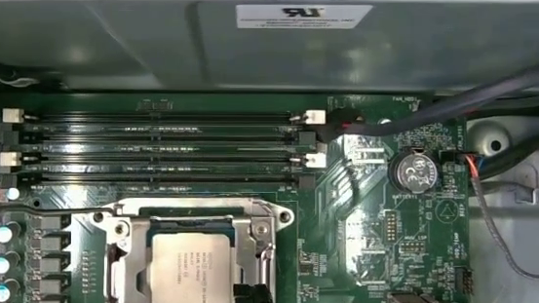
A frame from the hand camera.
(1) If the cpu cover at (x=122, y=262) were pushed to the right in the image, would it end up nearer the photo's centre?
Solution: yes
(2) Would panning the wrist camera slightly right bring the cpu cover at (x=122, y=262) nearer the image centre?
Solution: no
